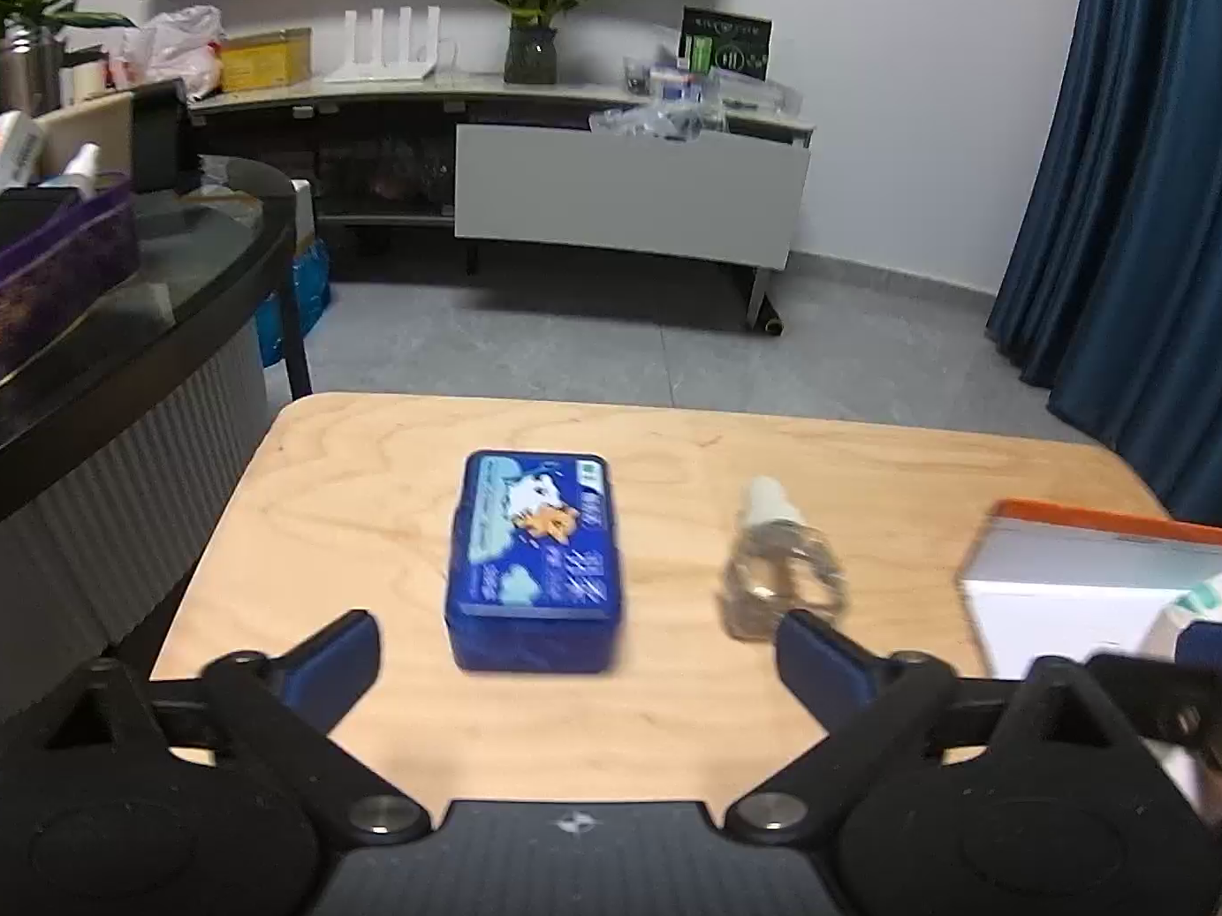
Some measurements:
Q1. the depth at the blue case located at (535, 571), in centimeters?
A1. About 22.2 cm.

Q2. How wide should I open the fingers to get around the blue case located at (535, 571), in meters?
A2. About 0.059 m.

